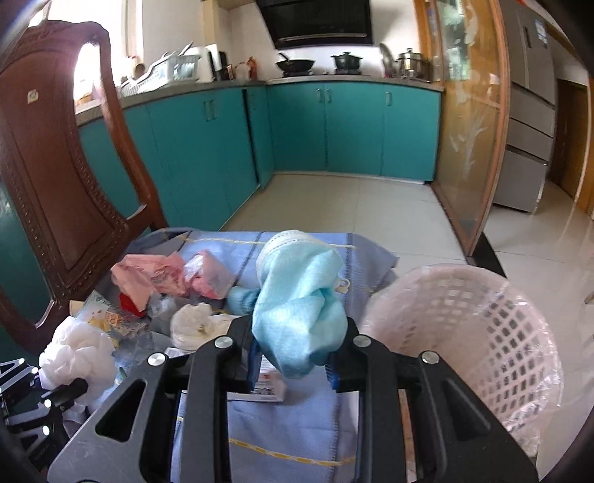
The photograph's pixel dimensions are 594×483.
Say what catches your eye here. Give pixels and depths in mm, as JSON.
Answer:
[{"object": "basket", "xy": [475, 334], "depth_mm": 242}, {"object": "white wad", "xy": [195, 325], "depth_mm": 213}]

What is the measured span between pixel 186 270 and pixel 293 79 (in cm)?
159.3

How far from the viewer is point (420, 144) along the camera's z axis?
136.8 cm

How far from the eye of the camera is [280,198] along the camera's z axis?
1.51 metres

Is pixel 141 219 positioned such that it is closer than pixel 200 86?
Yes

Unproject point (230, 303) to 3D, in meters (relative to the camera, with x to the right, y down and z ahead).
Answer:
(-0.080, 0.079, 0.274)

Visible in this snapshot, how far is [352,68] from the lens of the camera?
135.7 cm

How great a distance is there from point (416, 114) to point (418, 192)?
573 millimetres

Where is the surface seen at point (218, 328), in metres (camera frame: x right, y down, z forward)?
(-0.082, 0.095, 0.227)

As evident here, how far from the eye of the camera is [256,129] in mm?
1367

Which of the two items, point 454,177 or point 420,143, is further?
point 420,143

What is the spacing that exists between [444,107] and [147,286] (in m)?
1.80

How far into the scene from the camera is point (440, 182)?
4.461ft

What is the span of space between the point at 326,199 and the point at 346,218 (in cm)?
25.1

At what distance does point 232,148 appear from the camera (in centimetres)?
117.4

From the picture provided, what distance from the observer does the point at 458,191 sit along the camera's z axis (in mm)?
1055

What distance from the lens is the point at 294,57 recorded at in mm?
1583

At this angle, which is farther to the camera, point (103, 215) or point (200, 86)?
point (200, 86)
